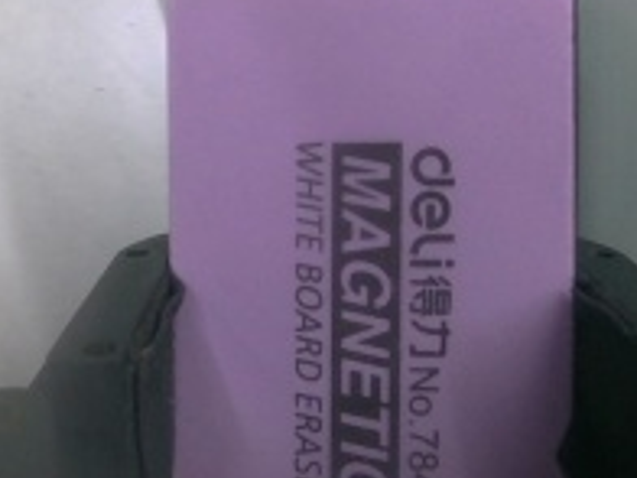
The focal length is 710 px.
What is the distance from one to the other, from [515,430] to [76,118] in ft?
0.386

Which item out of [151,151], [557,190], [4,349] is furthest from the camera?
[151,151]

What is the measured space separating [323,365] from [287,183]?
0.023m

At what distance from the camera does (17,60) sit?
15.8 cm

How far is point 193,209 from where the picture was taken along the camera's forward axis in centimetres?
8.9

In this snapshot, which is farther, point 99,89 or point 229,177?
point 99,89

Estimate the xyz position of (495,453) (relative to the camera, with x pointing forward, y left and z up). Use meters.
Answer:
(0.086, -0.021, -0.026)

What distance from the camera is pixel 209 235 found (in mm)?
89

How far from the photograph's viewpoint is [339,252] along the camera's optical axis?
87mm

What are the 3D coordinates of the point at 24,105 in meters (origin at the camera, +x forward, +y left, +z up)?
(0.154, 0.065, 0.029)

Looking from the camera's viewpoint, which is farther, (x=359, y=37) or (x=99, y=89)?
(x=99, y=89)

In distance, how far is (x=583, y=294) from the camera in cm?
8.4

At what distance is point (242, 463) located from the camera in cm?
8.8

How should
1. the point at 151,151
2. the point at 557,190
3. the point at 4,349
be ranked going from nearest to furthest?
the point at 557,190 < the point at 4,349 < the point at 151,151

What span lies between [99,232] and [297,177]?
76mm

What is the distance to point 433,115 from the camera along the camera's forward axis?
85mm

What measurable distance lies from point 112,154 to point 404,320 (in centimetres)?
9.5

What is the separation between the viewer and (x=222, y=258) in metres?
0.089

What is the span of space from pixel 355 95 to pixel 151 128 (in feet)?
0.292

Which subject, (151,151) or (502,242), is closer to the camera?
(502,242)

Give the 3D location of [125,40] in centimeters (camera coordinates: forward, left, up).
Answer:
(17.1, 4.7, 4.8)

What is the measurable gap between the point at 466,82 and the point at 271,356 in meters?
0.041

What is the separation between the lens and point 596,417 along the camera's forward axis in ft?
0.263
